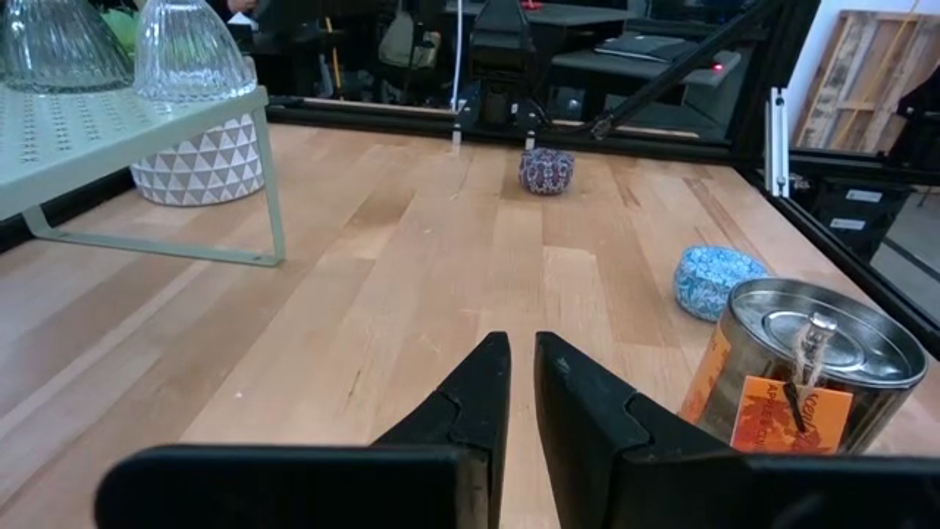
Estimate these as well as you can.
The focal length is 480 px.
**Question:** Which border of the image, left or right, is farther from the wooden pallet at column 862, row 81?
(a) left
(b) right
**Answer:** a

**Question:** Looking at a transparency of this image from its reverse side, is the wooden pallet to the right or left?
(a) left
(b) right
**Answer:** a

